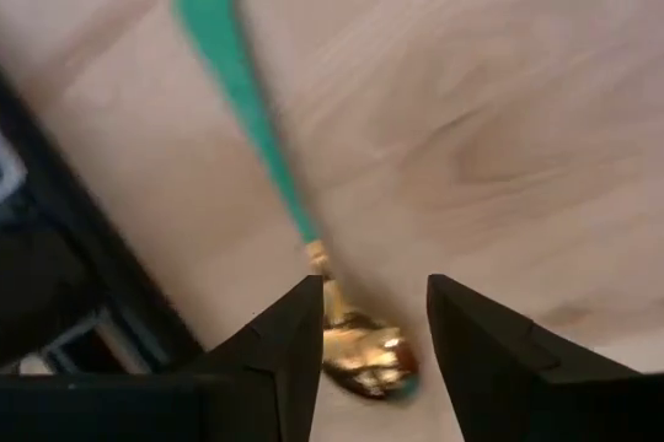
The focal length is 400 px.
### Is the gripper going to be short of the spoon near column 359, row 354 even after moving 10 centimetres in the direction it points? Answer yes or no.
no

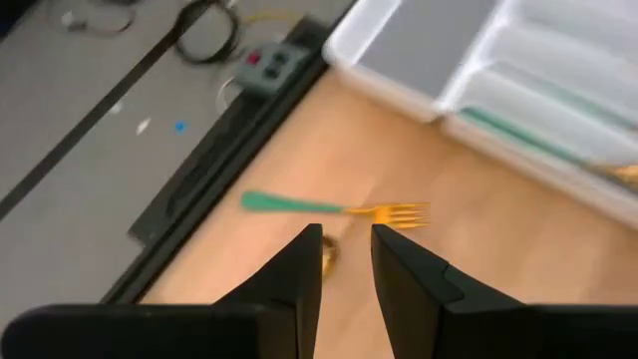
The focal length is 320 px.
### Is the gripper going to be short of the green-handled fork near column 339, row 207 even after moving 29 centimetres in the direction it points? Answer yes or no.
no

